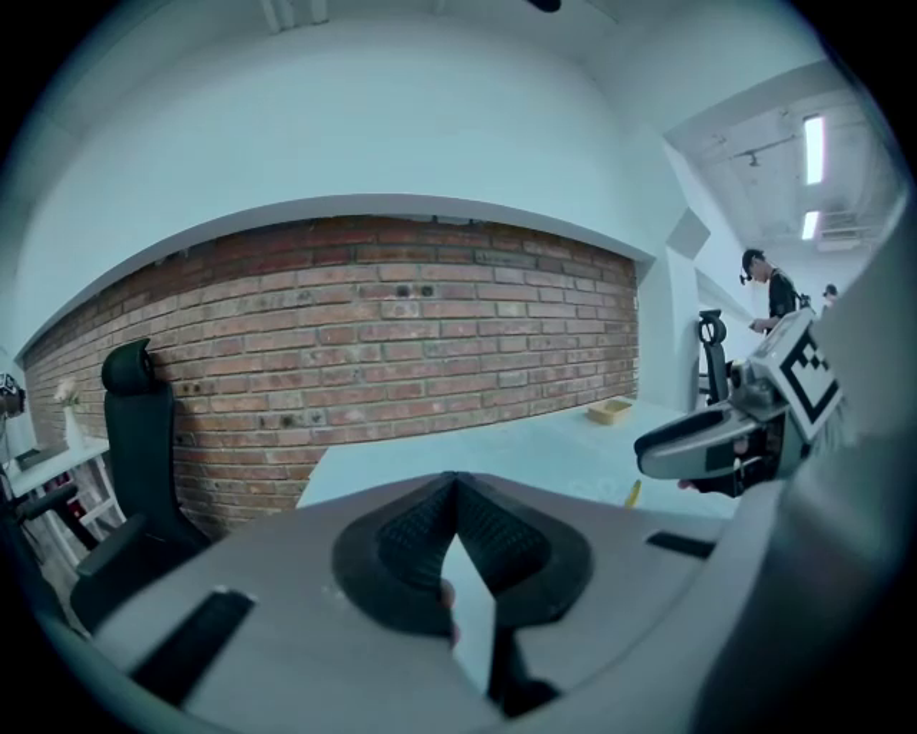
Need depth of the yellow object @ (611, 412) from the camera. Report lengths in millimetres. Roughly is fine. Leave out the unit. 604
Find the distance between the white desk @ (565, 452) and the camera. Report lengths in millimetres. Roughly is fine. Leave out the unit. 492
